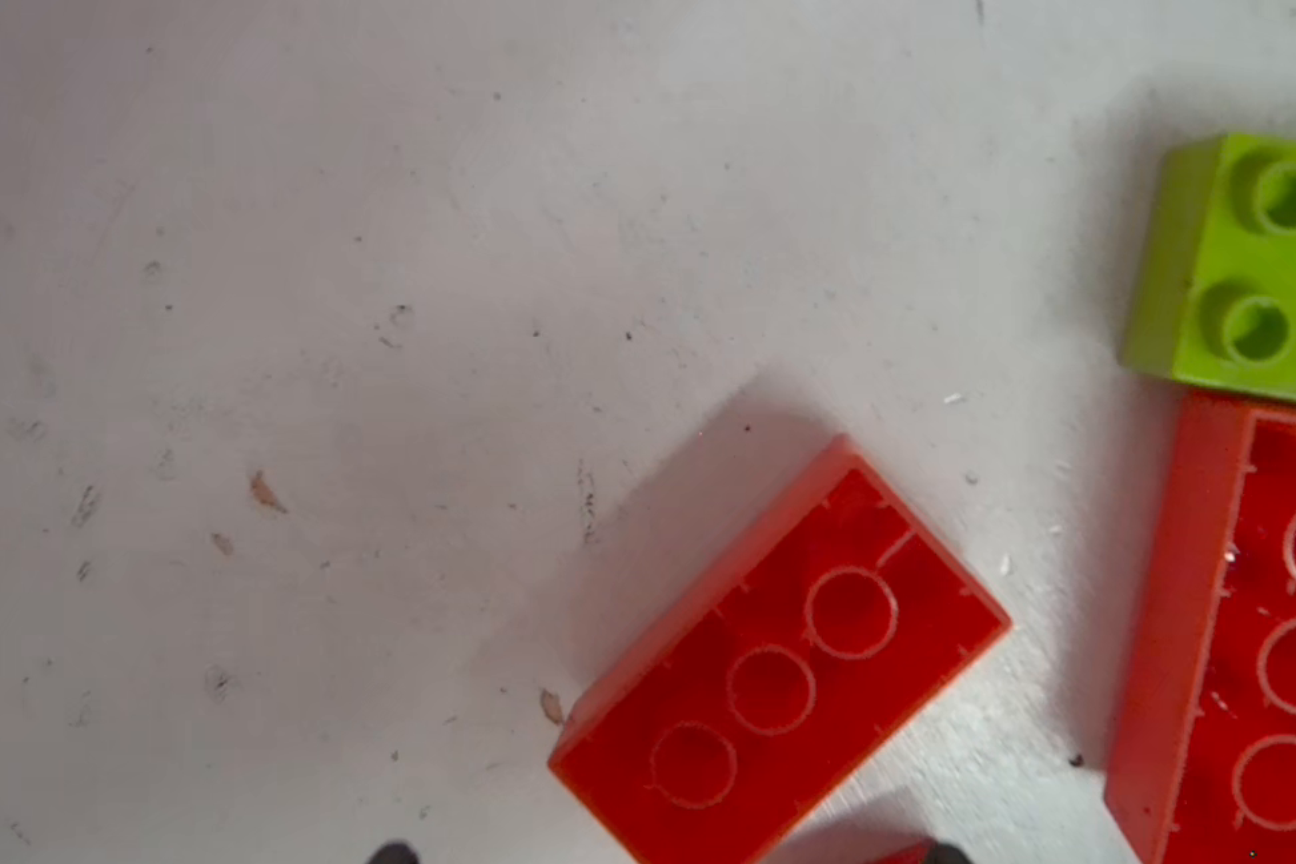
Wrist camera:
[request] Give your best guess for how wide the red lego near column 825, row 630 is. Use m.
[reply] 0.035 m.
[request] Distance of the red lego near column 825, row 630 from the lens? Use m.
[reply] 0.133 m.
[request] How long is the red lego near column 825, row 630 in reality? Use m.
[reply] 0.064 m.
